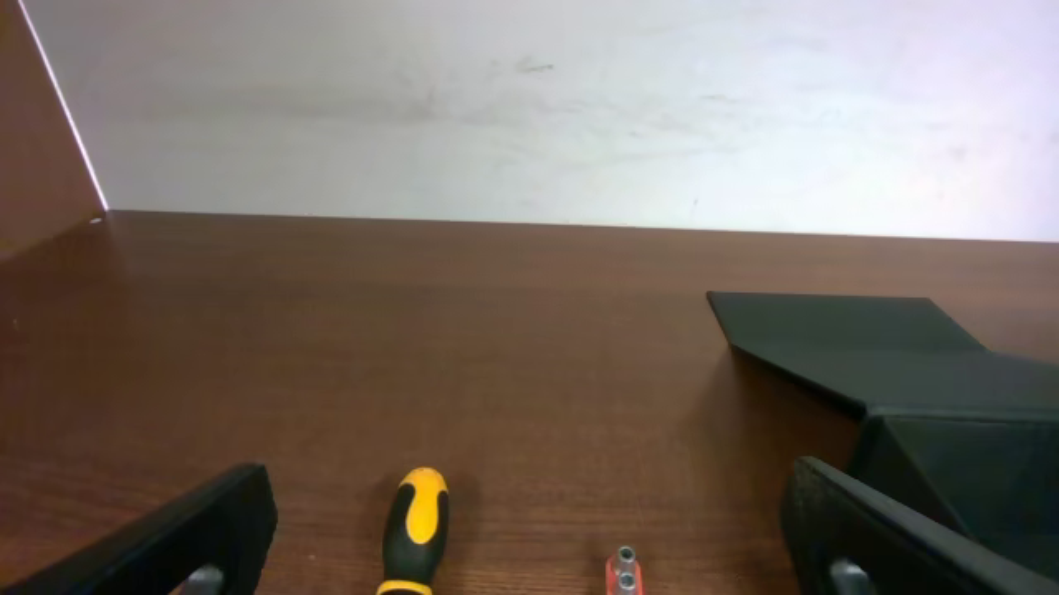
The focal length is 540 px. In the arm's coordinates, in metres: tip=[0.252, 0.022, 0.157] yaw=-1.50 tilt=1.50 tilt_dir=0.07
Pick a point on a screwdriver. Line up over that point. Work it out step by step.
Screwdriver: at (414, 519)
Going straight down, the gripper lands: below the picture
Gap right in the picture ≈ -0.051 m
Gap up in the picture ≈ 0.097 m
Picture right, in the arm's axes = (cos(yaw), sin(yaw)) = (cos(-1.50), sin(-1.50)) = (0.071, -0.997)
Picture up, in the arm's axes = (-sin(yaw), cos(yaw)) = (0.997, 0.071)
Move = gap right × picture right + gap up × picture up = -0.051 × (0.071, -0.997) + 0.097 × (0.997, 0.071) = (0.093, 0.058) m
Goal = tip + move = (0.252, 0.022) + (0.093, 0.058) = (0.345, 0.080) m
Distance to move = √(0.093² + 0.058²) = 0.110 m
Already lined up (within 0.02 m)? 0.110 ≥ 0.02, so no
